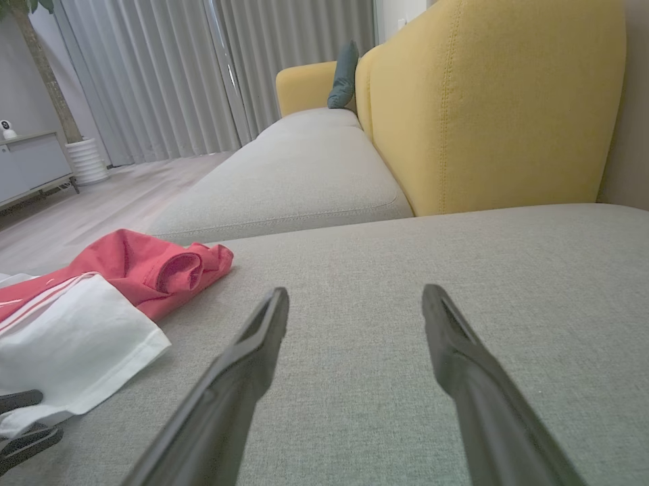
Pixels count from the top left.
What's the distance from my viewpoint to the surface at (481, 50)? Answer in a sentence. From where the picture was taken, the surface at (481, 50) is about 18.7 inches away.
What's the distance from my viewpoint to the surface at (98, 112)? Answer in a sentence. From where the picture was taken, the surface at (98, 112) is about 146.7 inches away.
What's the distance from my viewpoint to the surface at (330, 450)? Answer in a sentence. From where the picture was taken, the surface at (330, 450) is about 6.7 inches away.
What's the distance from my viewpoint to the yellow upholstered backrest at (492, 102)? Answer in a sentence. From where the picture was taken, the yellow upholstered backrest at (492, 102) is about 19.5 inches away.
